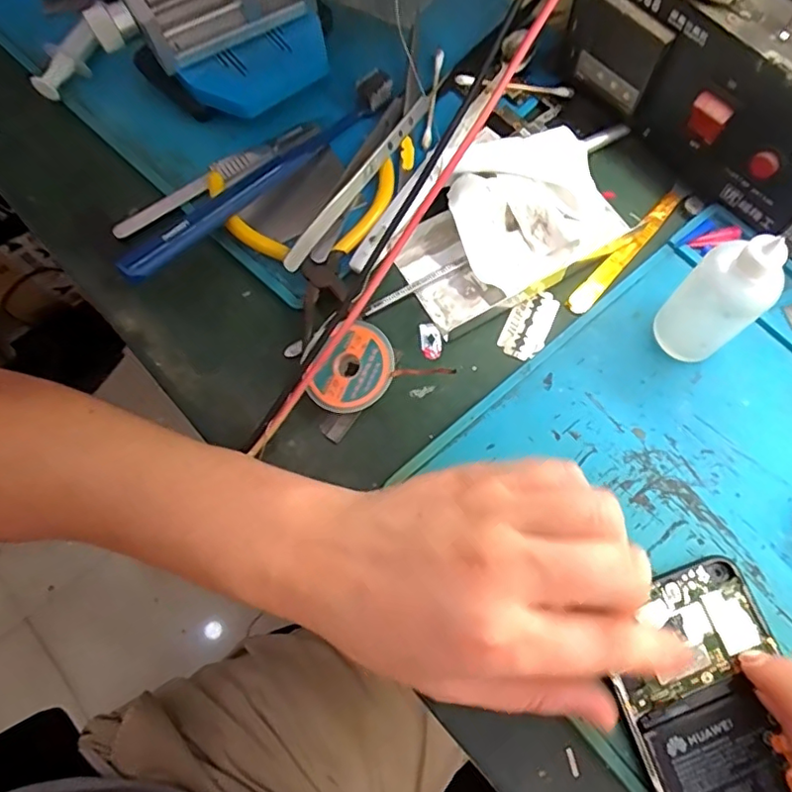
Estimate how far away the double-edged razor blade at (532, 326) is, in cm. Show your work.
Edge pixels: (546, 292), (517, 359)
Actual size across the view ≈ 4.0 cm
Size in pixels = sqrt((546 - 517)^2 + (359 - 292)^2) = 73 px
Focal length ≈ 560 px
Distance from the camera = focal length * actual size / size in pixels = 560 * 4.0 / 73 = 30.7 cm
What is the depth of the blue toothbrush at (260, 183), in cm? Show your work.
Edge pixels: (124, 276), (389, 87)
Actual size across the view ≈ 17.7 cm
Size in pixels = sqrt((389 - 124)^2 + (276 - 87)^2) = 325 px
Distance from the camera = focal length * actual size / size in pixels = 560 * 17.7 / 325 = 30.5 cm
